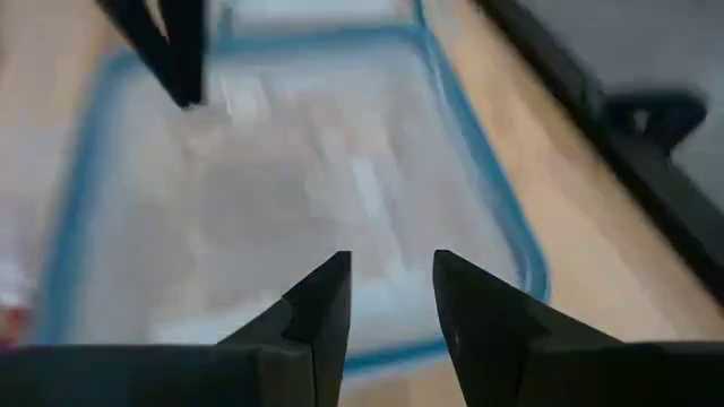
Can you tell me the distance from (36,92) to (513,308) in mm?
346

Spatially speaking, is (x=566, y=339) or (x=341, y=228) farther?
(x=341, y=228)

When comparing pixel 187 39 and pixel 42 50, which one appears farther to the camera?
pixel 42 50

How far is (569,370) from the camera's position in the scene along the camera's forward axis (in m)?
0.048

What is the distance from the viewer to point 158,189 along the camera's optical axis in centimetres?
23.1

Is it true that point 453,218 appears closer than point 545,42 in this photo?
Yes

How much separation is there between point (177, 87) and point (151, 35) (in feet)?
0.062

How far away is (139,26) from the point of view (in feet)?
0.397

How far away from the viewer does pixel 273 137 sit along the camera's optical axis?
10.18 inches

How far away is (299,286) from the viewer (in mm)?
80

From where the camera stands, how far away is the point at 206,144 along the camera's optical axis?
0.252 m

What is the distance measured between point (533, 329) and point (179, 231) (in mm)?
207

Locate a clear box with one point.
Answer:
(295, 193)

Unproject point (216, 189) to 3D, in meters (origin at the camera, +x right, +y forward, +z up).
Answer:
(-0.092, 0.234, 0.010)

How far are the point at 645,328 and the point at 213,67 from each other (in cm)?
34.0

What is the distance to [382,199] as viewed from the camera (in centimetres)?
23.6

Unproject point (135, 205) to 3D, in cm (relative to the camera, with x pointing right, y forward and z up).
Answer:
(-13.8, 22.4, 0.0)

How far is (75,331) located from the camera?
7.22 inches
